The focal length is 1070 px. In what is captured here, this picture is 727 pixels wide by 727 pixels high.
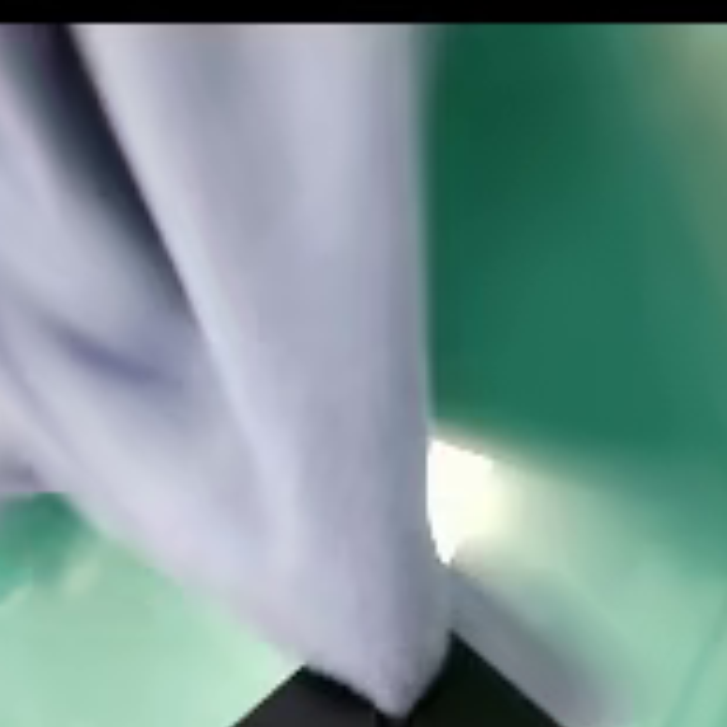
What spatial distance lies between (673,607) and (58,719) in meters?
0.226

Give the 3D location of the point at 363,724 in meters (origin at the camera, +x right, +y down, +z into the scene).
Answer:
(0.000, 0.041, 0.120)

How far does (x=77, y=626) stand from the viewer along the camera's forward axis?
37.6cm

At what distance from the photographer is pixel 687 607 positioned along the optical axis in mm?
289

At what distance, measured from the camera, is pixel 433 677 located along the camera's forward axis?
13.5 centimetres

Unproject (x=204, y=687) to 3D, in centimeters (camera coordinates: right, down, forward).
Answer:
(-5.4, 11.0, 35.7)

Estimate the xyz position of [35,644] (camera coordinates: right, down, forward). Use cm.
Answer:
(-12.0, 10.3, 38.4)

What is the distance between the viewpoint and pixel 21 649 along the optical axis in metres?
0.386

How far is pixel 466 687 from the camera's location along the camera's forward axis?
0.432 ft

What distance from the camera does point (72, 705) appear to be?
1.243 ft

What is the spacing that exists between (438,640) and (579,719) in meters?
0.169

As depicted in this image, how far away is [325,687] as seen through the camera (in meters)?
0.130

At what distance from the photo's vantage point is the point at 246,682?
35.0cm

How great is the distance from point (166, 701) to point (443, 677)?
0.830 ft

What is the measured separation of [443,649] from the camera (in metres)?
0.145
